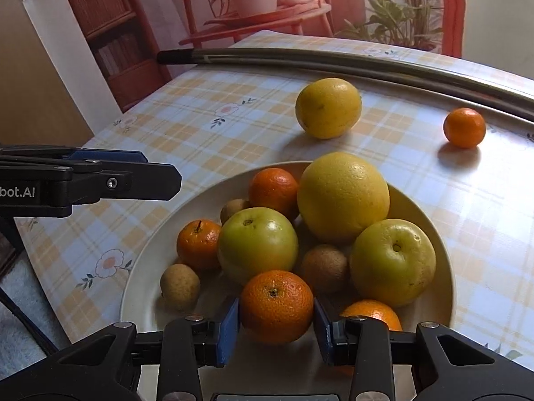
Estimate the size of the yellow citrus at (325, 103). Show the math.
Physical span ≈ 5.3 cm
Edge pixels: (311, 82), (346, 132)
Apparent span = √((346 - 311)² + (132 - 82)²) = 61 px
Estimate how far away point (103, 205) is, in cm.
31.0
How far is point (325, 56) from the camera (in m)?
0.378
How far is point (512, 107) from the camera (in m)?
0.257
